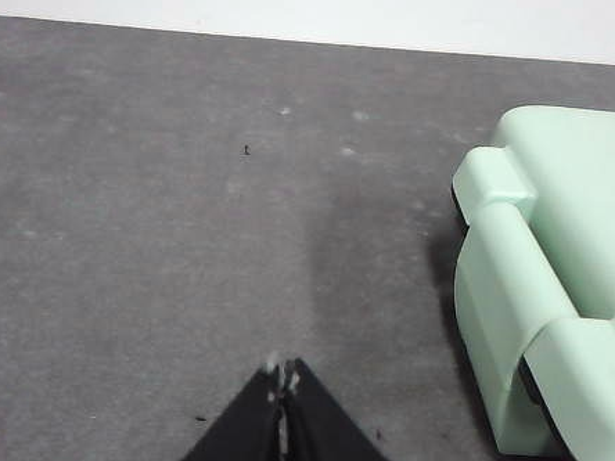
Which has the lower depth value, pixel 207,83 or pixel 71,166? pixel 71,166
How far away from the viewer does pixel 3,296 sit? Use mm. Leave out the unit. 296
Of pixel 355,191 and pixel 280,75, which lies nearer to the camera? pixel 355,191
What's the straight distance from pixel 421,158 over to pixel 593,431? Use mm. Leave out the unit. 310
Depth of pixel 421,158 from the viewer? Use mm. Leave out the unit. 469
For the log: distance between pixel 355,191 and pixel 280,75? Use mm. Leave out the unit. 217
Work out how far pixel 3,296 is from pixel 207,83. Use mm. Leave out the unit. 310
